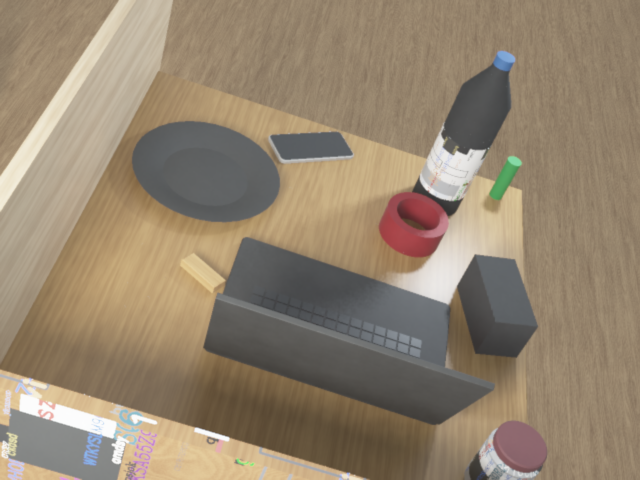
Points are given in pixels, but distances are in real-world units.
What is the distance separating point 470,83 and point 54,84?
1.731 metres

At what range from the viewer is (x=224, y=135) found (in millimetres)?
1573

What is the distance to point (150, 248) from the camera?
1360 millimetres

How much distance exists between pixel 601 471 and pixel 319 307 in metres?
1.317

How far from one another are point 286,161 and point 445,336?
42.6 centimetres

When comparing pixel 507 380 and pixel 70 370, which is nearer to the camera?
pixel 70 370

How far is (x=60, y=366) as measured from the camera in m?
1.172

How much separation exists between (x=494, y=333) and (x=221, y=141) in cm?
56.8

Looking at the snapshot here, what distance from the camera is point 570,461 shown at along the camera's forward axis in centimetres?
233.1

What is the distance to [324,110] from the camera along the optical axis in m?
3.114

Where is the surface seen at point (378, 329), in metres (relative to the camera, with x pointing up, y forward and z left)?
(-0.133, 1.355, -0.087)

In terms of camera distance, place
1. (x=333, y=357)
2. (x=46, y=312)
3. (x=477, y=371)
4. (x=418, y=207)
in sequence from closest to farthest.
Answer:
1. (x=333, y=357)
2. (x=46, y=312)
3. (x=477, y=371)
4. (x=418, y=207)

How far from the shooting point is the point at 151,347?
1233mm

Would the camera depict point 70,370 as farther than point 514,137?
No

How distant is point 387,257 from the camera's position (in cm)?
149.2

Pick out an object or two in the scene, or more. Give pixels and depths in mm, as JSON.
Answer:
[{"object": "bottle", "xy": [467, 135], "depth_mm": 1484}, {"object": "phone", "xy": [310, 147], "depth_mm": 1627}]

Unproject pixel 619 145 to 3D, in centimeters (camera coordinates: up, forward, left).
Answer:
(36.3, 349.7, -115.1)

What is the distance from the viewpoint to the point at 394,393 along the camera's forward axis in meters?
1.194
